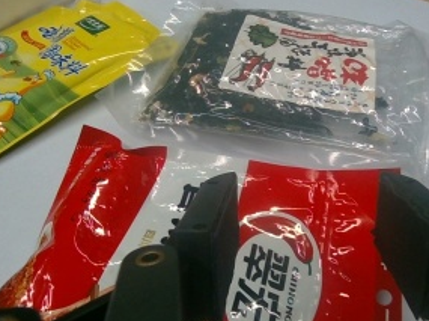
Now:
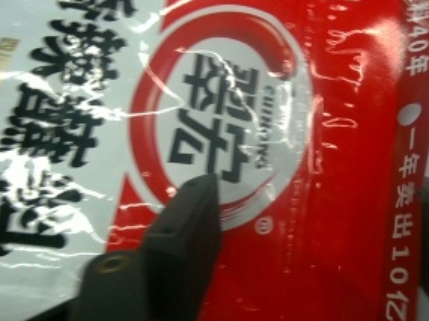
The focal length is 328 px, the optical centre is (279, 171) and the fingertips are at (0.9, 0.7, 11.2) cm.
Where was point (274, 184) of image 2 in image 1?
out of view
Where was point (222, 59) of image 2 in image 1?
[267, 248]
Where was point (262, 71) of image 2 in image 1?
[292, 257]
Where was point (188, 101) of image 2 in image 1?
[245, 274]
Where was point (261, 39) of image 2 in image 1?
[292, 237]
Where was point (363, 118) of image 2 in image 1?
[353, 293]
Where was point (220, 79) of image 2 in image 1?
[266, 261]
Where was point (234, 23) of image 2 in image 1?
[276, 224]
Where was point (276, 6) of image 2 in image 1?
[303, 215]
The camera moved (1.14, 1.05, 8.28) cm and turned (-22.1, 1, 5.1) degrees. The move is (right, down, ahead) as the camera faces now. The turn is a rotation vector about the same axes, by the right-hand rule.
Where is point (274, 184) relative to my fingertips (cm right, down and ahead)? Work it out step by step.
Same point in image 1: out of view, so can't triangulate
Estimated depth: about 11.1 cm
Right of the camera = (x - centre x) * depth / focal length = (274 - 279) * 11.1 / 328 = -0.2 cm
Down from the camera = (y - centre y) * depth / focal length = (184 - 171) * 11.1 / 328 = 0.4 cm
Offset = (right, down, depth) - fingertips = (-0.2, 0.4, 11.1) - (0.9, 0.7, 11.2) = (-1.1, -0.3, -0.1) cm
Would closing now pinch that exact spot? yes
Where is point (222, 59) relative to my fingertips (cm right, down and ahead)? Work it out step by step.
Same point in image 1: (267, 248)
Lens distortion: small
Corrected for the turn = (267, 248) rotated by (22.1, -1, -5.1) degrees = (263, 121)
Parallax in y = 121 - 59 = 62 px
Pixels from centre = 121 - 171 = -50 px
Depth = (focal length * move down - pixels from centre * move ahead) / parallax = (328 * 1.05 - (-50) * 8.28) / 62 = (344.4 - (-414)) / 62 = 758.4 / 62 = 12.2 cm
Right of the camera = (x - centre x) * depth / focal length = (222 - 279) * 12.2 / 328 = -2.1 cm
Down from the camera = (y - centre y) * depth / focal length = (59 - 171) * 12.2 / 328 = -4.2 cm
Offset = (right, down, depth) - fingertips = (-2.1, -4.2, 12.2) - (0.9, 0.7, 11.2) = (-3.0, -4.9, 1.0) cm
Would closing now pinch that exact spot? no
